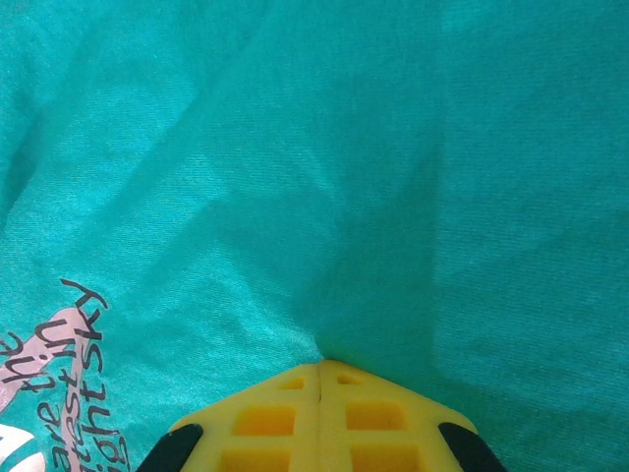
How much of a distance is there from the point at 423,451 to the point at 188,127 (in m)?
0.089

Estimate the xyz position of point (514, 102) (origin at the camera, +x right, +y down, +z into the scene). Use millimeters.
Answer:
(33, -23, 64)

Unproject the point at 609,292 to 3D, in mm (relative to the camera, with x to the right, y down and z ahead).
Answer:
(49, 9, 64)

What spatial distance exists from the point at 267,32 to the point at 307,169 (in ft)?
0.100

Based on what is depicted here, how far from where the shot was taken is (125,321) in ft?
0.398

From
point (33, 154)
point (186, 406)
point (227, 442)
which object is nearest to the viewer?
point (227, 442)

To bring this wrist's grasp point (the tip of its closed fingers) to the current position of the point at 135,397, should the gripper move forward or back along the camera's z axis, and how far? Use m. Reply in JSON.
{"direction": "forward", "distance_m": 0.031}

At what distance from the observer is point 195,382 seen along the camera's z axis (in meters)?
0.110

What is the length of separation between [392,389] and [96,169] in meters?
0.105

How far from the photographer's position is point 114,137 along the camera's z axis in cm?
11.2

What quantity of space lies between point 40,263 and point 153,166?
0.067 m

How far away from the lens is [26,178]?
0.136m

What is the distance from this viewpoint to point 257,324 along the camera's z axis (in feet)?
0.318

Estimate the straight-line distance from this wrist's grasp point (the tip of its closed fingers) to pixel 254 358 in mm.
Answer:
18

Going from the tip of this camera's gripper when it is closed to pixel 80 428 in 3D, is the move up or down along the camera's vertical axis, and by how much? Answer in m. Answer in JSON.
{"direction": "down", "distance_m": 0.038}

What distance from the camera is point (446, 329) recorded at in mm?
77

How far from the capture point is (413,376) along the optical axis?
82 mm

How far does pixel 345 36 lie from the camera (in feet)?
0.245

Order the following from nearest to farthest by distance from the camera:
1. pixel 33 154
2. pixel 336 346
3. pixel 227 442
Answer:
1. pixel 227 442
2. pixel 336 346
3. pixel 33 154

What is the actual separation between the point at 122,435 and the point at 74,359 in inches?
1.29

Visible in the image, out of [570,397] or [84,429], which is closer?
[570,397]

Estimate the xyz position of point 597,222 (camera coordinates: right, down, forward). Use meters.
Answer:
(0.046, -0.002, 0.062)

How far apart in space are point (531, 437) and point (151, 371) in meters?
0.103

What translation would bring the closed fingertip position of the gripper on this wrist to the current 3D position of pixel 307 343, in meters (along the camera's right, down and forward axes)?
(-0.003, -0.010, -0.002)

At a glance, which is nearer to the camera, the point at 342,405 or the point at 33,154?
the point at 342,405

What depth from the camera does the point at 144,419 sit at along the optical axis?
124 millimetres

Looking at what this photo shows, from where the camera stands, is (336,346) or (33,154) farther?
(33,154)
